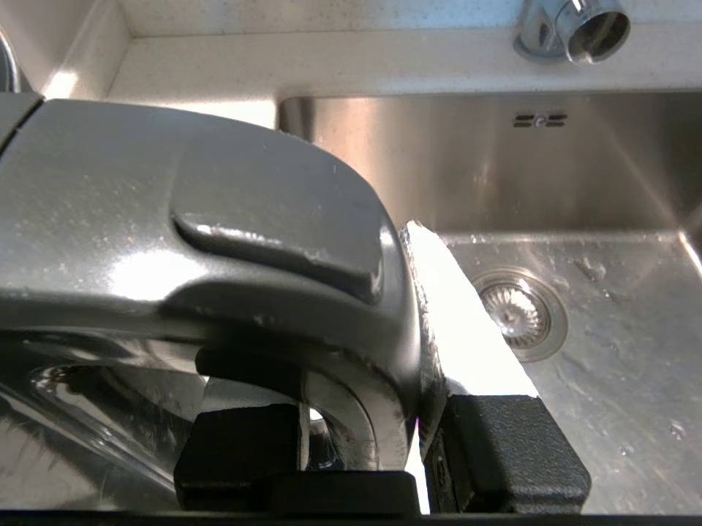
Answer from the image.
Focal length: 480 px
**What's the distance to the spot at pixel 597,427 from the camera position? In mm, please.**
492 mm.

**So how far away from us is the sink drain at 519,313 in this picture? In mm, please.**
555 mm.

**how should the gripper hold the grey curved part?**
Grip it firmly around the curved end and keep it level, since the smooth surface could slip.

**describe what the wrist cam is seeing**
The gripper's black-tipped jaws are at the bottom of the frame, right up against a shiny grey handle-like part with a raised tab on top. Behind it is a stainless steel sink with a round drain, set in a pale speckled counter. Part of a chrome fixture shows at the top right.

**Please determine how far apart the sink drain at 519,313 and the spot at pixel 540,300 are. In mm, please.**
32 mm.

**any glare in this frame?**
Yes, bright highlights on shiny surfaces

